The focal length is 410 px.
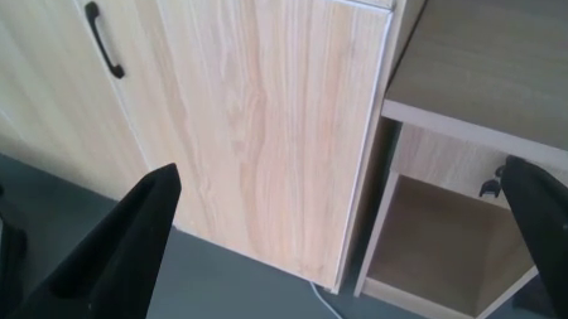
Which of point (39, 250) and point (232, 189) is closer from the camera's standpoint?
point (232, 189)

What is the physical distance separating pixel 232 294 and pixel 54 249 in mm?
501

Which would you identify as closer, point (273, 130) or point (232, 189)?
point (273, 130)

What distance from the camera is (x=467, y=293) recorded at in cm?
92.7

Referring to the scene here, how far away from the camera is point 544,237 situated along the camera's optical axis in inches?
4.06

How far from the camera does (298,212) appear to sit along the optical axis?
77.5cm

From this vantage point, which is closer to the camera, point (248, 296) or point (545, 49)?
point (545, 49)

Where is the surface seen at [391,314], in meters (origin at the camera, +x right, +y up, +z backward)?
(0.278, -0.400, -1.025)

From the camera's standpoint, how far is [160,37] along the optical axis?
0.586 metres

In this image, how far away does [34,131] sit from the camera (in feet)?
3.232

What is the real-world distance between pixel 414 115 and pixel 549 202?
41.5cm

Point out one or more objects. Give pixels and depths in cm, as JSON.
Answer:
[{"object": "wooden cupboard", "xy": [263, 97], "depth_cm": 59.2}]

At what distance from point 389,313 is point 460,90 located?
70.6 cm

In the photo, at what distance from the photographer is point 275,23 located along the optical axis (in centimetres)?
49.5

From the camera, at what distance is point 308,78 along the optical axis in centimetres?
53.5

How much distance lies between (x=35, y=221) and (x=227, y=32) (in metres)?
0.962

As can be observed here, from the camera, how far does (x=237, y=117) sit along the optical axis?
645mm

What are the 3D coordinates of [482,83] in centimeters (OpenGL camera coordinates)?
(25.0, 9.4, -52.2)
